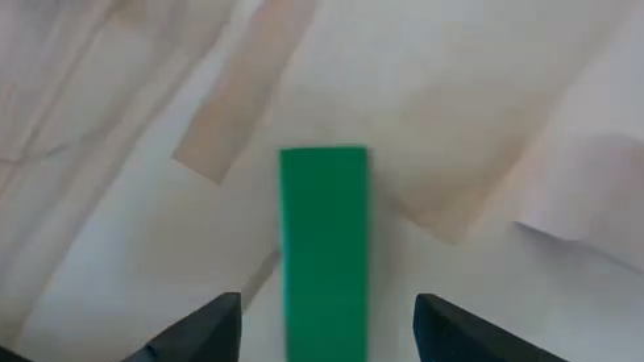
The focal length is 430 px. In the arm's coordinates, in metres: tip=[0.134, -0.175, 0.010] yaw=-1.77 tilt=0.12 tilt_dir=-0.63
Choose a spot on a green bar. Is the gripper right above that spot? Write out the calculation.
Green bar: at (324, 269)
Spot straight below the gripper: (329, 296)
Error right in the picture ≈ -0.002 m
Error up in the picture ≈ 0.009 m
Picture right, in the arm's axes = (cos(yaw), sin(yaw)) = (cos(-1.77), sin(-1.77)) = (-0.198, -0.980)
Picture up, in the arm's axes = (-sin(yaw), cos(yaw)) = (0.980, -0.198)
Move = error right × picture right + error up × picture up = -0.002 × (-0.198, -0.980) + 0.009 × (0.980, -0.198) = (0.009, 0.000) m
Goal = tip + move = (0.134, -0.175) + (0.009, 0.000) = (0.143, -0.175) m
Distance to move = √(0.009² + 0.000²) = 0.009 m
Lined up (within 0.02 m)? 0.009 < 0.02, so yes
